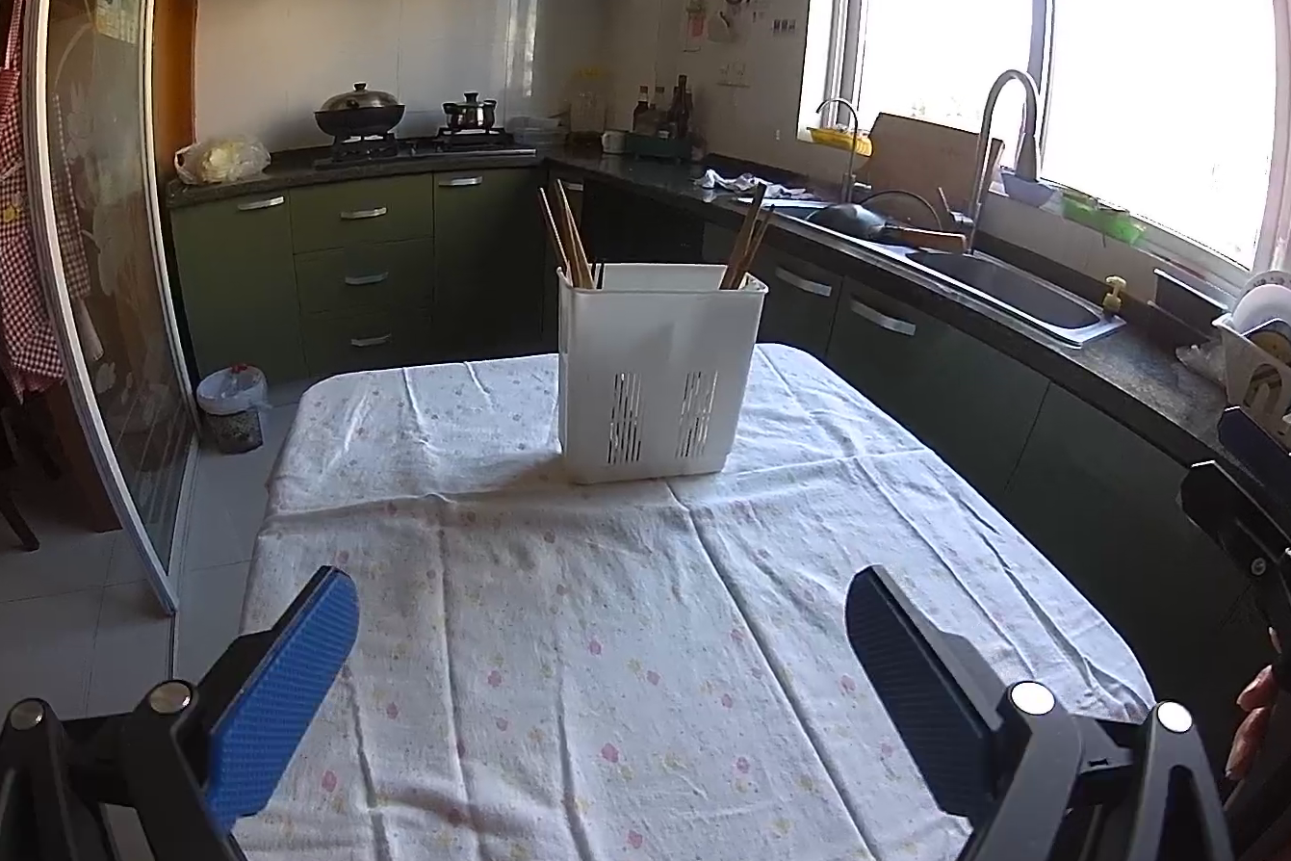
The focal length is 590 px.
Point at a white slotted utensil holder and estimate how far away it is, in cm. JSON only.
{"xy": [662, 379], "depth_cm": 42.4}
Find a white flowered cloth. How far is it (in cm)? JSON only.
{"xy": [606, 692], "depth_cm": 29.6}
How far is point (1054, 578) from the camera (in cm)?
36.6
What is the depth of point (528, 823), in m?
0.223
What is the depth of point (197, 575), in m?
1.176
